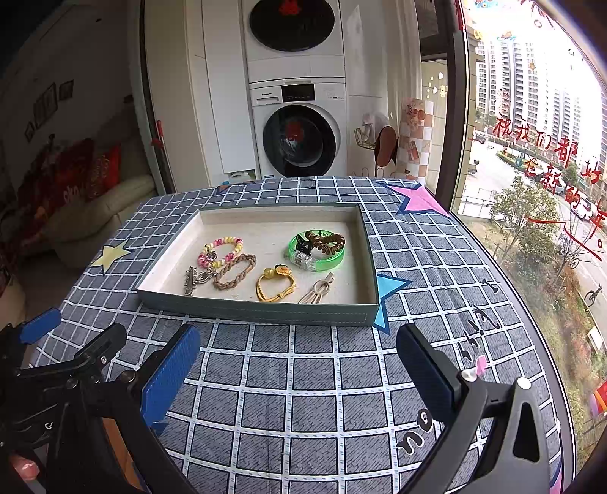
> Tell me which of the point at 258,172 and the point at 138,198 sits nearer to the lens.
the point at 138,198
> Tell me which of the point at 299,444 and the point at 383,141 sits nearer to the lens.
the point at 299,444
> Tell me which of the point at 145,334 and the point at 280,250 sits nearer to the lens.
the point at 145,334
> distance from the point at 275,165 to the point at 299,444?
1.48 m
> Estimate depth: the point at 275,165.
1.41 m
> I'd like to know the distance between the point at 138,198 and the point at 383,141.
1.40 m
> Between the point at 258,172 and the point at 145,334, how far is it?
1.45 m
